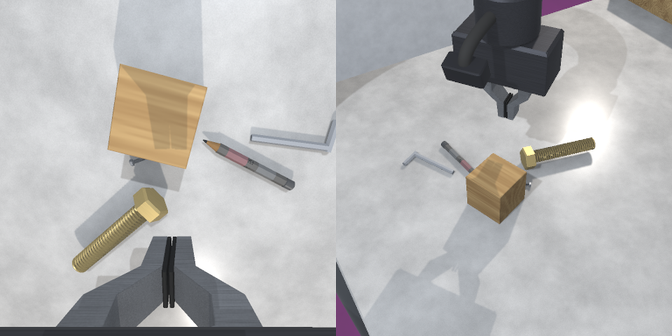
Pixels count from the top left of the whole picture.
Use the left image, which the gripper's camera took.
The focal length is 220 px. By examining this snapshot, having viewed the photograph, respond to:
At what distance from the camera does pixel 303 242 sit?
9.09 inches

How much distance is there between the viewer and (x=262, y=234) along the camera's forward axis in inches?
9.18

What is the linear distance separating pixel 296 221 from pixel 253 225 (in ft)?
0.15

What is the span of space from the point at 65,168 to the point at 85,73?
94mm

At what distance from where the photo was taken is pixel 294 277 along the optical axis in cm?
24.6

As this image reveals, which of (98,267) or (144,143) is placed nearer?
(144,143)

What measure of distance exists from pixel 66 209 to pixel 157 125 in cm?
15.7

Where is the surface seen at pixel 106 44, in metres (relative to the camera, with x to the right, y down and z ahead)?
(-0.051, -0.104, 0.195)

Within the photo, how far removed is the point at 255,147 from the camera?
8.11 inches

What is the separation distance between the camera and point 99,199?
0.790 feet

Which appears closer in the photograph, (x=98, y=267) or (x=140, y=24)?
(x=140, y=24)

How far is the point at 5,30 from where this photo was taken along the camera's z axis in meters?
0.20

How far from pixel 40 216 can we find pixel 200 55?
0.23m

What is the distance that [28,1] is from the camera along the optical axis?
0.19m

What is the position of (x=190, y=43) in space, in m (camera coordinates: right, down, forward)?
(0.020, -0.105, 0.186)

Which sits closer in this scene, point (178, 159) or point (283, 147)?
point (178, 159)

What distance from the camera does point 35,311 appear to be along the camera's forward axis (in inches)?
11.82
